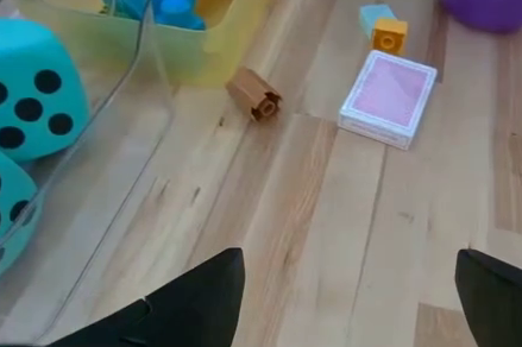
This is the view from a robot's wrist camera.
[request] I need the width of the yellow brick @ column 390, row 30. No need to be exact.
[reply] 3 cm
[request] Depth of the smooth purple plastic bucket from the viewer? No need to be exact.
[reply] 39 cm
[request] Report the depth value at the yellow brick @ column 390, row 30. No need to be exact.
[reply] 37 cm
